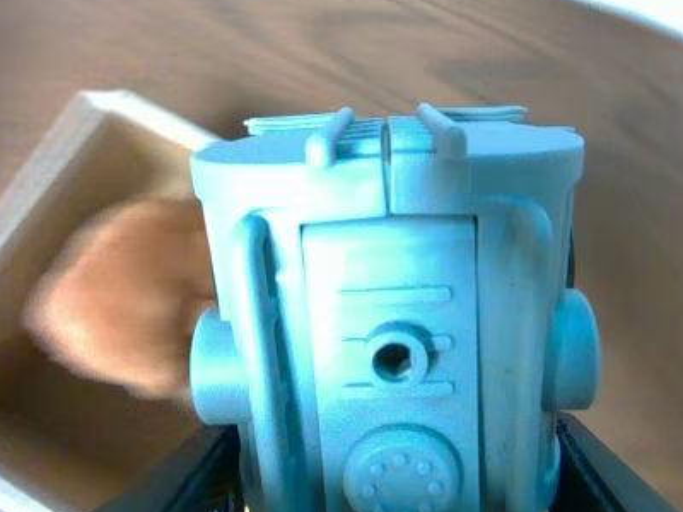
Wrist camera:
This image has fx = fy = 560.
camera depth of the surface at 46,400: 14.3 inches
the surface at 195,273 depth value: 11.8 inches
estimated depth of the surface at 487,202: 2.4 inches
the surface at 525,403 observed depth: 2.6 inches
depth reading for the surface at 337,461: 2.7 inches
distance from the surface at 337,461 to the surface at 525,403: 1.0 inches
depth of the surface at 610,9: 16.4 inches
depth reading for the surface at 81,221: 12.2 inches
